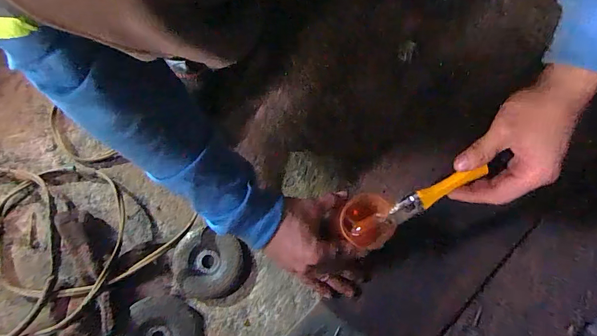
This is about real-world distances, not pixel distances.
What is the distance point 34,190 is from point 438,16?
0.594 m

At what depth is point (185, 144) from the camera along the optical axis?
1.174 feet

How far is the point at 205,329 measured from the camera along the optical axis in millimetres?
438

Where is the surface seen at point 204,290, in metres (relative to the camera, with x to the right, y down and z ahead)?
(-0.115, 0.150, 0.445)

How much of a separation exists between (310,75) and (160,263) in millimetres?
314

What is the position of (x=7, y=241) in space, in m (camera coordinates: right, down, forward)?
(-0.369, 0.093, 0.460)

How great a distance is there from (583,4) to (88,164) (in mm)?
555

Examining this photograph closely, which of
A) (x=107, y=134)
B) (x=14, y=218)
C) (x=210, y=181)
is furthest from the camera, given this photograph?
(x=14, y=218)

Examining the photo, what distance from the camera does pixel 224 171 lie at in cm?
36.2

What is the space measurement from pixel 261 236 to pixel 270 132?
0.557 feet

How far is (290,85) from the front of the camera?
0.504m

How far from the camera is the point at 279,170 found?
1.587 ft

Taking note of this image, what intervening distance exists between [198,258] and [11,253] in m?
0.240

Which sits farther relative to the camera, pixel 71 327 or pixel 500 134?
pixel 71 327

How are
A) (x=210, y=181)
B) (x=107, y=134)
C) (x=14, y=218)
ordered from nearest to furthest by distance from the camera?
(x=107, y=134) → (x=210, y=181) → (x=14, y=218)

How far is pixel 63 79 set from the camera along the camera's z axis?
27.8 centimetres

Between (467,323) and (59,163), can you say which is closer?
(467,323)

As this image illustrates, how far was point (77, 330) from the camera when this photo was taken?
0.411 metres

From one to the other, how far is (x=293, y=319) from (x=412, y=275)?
0.157 m

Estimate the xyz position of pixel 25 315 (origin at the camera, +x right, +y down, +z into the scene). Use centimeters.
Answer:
(-32.7, 17.7, 43.4)

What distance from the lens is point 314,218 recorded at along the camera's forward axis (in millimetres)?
404

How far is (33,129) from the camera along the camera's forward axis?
499 millimetres

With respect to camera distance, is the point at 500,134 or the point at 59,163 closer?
the point at 500,134
